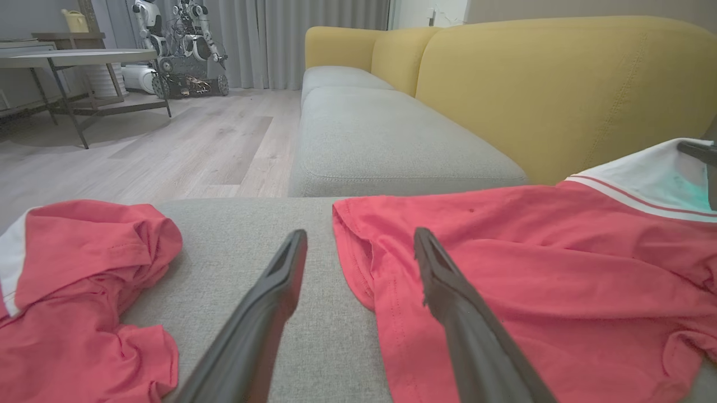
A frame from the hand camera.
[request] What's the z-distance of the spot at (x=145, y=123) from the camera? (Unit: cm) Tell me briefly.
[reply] Its depth is about 187 cm.
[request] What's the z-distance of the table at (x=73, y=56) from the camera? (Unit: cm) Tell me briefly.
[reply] Its depth is about 127 cm.
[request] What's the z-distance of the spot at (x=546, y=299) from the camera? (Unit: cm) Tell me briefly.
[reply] Its depth is about 24 cm.
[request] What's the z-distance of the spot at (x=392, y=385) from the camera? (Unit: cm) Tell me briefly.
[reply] Its depth is about 17 cm.
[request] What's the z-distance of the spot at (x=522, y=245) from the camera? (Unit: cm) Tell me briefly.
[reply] Its depth is about 28 cm.
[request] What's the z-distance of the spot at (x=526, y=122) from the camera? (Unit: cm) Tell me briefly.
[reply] Its depth is about 71 cm.
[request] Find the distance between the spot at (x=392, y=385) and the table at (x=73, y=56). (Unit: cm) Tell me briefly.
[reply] Approximately 203 cm.
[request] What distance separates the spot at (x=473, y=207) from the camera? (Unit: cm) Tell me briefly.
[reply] It's about 32 cm away.
